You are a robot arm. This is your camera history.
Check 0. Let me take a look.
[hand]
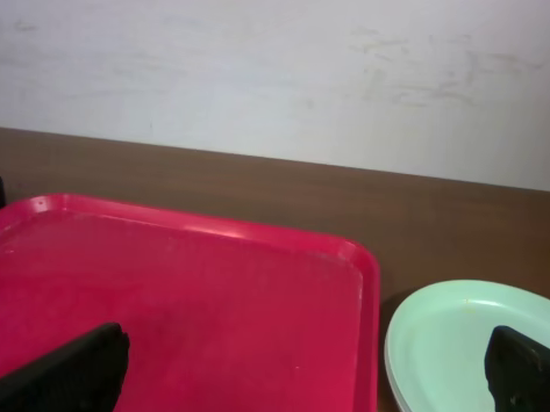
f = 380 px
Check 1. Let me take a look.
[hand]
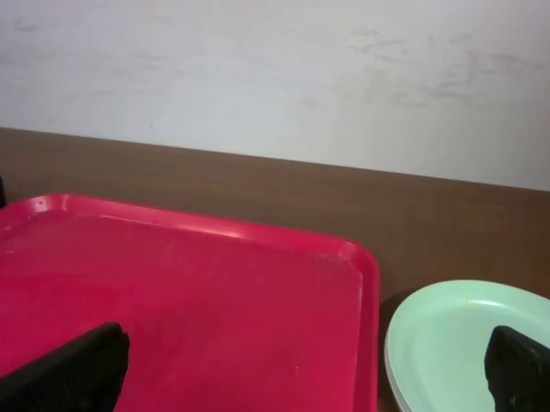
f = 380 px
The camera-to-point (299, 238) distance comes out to 414 millimetres.
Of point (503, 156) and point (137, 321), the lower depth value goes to point (137, 321).
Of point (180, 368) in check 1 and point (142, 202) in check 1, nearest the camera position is point (180, 368) in check 1.
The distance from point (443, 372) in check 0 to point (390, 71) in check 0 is 413 millimetres.
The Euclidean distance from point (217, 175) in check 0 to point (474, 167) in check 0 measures 402 millimetres.
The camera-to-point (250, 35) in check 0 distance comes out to 552 millimetres.
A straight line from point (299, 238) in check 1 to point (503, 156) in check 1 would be 375 millimetres long.
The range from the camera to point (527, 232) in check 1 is 461 millimetres.
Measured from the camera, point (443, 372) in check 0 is 279 millimetres away.
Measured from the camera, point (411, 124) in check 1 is 564 millimetres away.
